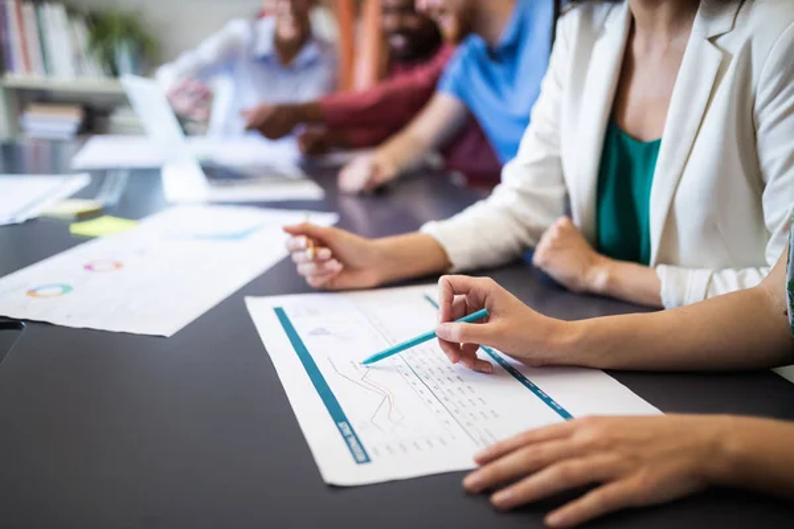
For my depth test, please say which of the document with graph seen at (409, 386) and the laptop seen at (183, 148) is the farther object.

the laptop

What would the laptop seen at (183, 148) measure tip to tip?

355 millimetres

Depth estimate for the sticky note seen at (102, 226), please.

1187 millimetres

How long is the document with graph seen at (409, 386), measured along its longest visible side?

314 millimetres

